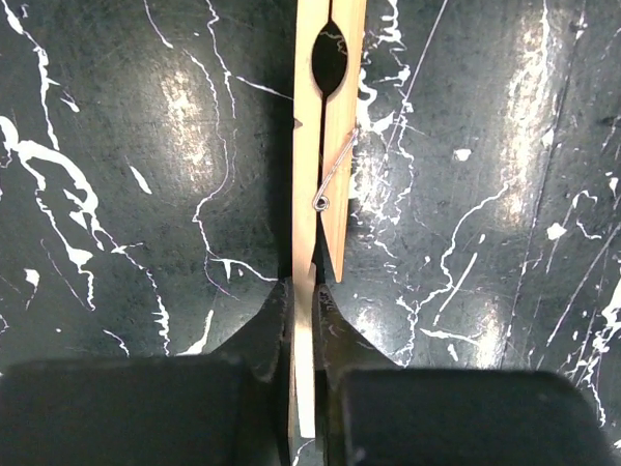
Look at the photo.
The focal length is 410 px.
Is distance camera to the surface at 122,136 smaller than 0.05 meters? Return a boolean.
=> False
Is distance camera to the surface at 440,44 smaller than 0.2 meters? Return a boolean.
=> True
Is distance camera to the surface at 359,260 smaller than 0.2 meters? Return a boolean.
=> True
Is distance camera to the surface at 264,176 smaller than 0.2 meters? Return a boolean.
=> True
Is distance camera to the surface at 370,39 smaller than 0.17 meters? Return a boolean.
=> True
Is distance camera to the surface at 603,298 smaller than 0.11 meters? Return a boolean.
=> False
